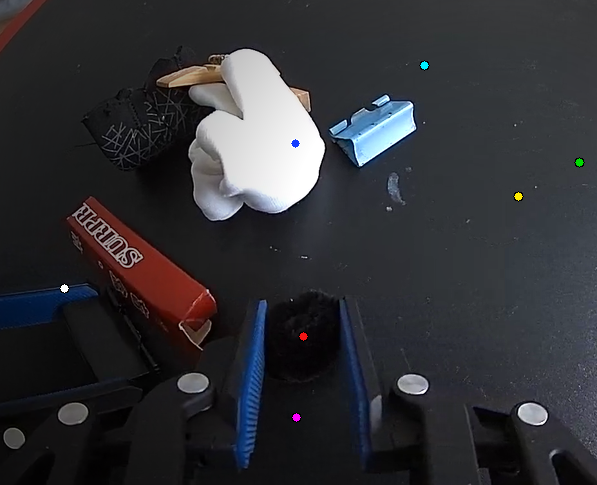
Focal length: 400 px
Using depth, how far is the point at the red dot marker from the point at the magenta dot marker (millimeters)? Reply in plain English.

approx 29mm

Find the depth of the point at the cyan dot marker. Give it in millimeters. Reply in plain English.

The camera is 174mm from the point at the cyan dot marker.

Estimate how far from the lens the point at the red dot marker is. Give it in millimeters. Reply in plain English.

About 115mm from the camera.

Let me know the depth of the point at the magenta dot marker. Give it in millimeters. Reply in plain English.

About 120mm.

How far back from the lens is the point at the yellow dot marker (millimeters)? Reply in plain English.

That's 138mm.

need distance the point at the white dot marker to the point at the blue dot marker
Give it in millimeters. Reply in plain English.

I get 103mm.

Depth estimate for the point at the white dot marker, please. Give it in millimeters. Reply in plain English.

Around 133mm.

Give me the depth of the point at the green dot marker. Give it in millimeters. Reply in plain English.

It's 138mm away.

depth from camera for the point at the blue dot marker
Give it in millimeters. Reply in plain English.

131mm.

